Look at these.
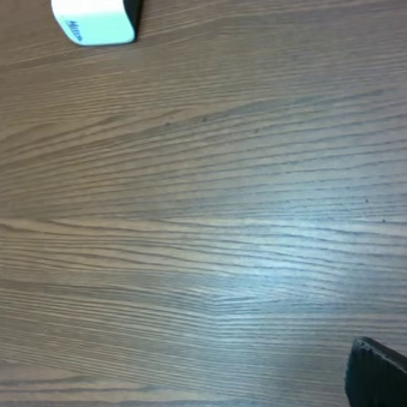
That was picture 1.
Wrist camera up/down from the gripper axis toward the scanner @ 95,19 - up
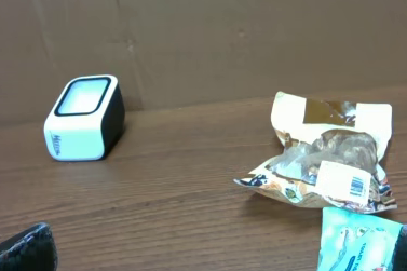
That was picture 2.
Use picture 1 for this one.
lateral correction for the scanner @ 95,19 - 69 millimetres to the left
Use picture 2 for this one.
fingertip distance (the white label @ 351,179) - 283 millimetres
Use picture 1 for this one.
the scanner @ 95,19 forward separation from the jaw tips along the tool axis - 404 millimetres
